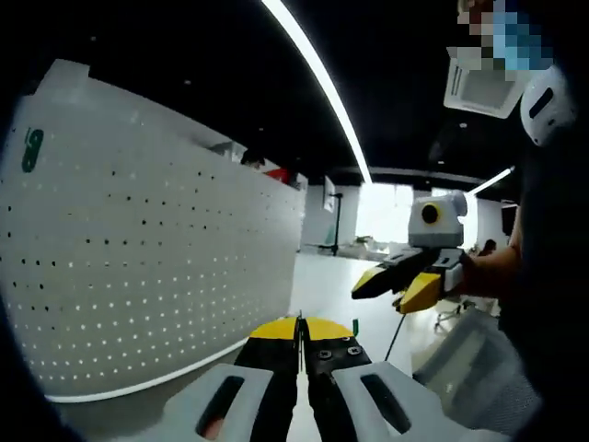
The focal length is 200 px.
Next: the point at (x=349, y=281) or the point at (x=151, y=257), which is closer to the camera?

The point at (x=151, y=257)

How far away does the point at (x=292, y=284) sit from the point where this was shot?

Around 555 mm

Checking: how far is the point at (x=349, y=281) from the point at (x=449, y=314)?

Around 2528 mm

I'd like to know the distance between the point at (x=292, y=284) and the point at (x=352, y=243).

Around 3511 mm

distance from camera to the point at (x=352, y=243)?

Around 3871 mm

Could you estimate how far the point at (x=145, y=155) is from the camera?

Around 172 mm

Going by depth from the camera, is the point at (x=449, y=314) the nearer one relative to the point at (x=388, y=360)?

No

